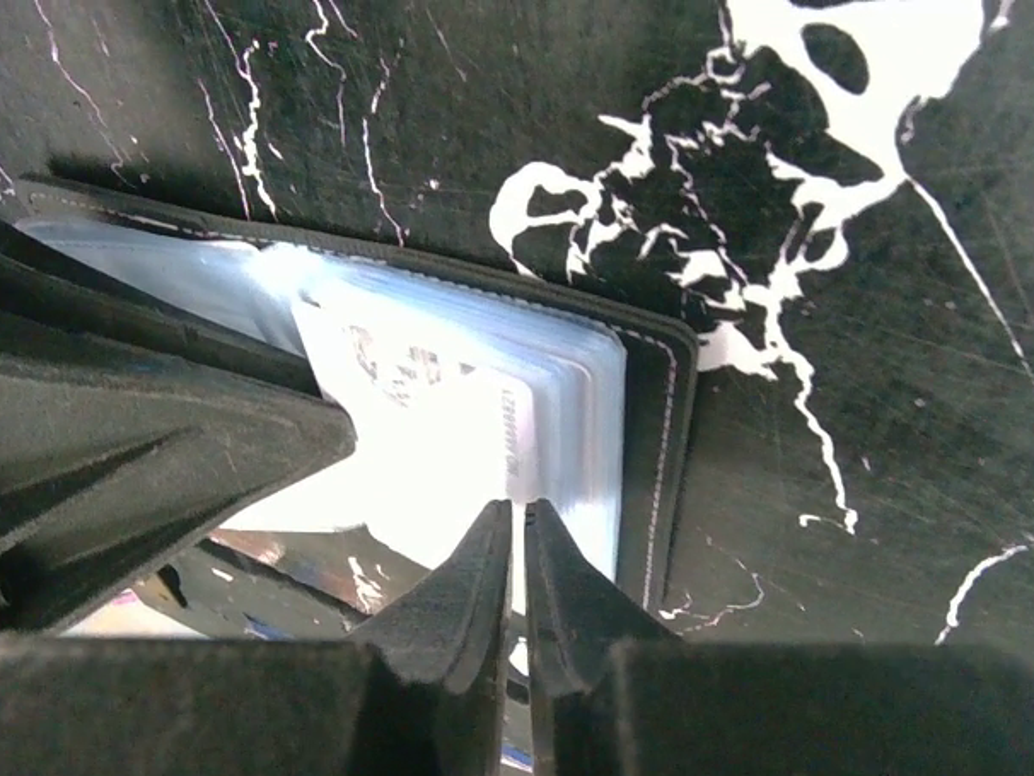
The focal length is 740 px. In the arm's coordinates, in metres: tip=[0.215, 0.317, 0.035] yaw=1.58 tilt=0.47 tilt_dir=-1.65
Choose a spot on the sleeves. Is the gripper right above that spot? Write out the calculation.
Sleeves: pixel (449, 411)
Going straight down, the gripper lands at: (556, 443)
Error right in the image ≈ -0.017 m
Error up in the image ≈ 0.017 m
Image right, in the arm's axes = (cos(yaw), sin(yaw)) = (cos(1.58), sin(1.58)) = (-0.009, 1.000)
Image up, in the arm's axes = (-sin(yaw), cos(yaw)) = (-1.000, -0.009)
Move = error right × image right + error up × image up = -0.017 × (-0.009, 1.000) + 0.017 × (-1.000, -0.009) = (-0.017, -0.017) m
Target = tip + move = (0.215, 0.317) + (-0.017, -0.017) = (0.198, 0.300) m
Distance to move = √((-0.017)² + (-0.017)²) = 0.024 m
Lined up (within 0.02 m)? 0.024 ≥ 0.02, so no
